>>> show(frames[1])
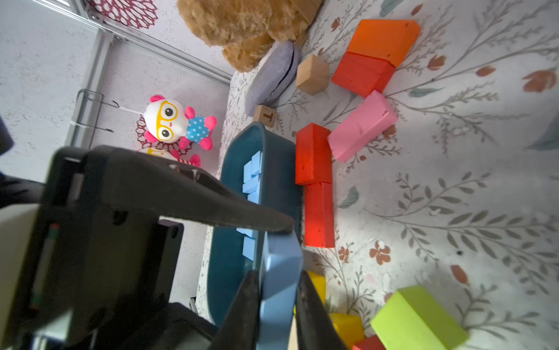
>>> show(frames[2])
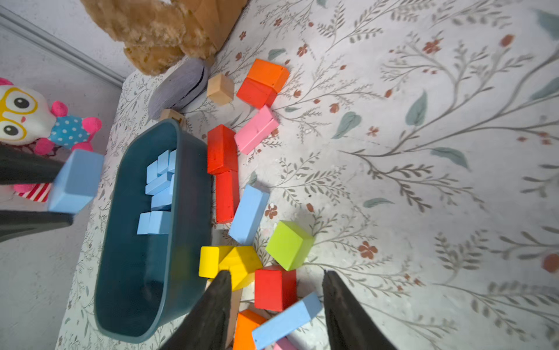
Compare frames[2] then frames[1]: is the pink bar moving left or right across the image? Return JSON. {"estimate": "right"}
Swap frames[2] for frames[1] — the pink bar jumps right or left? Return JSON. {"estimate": "right"}
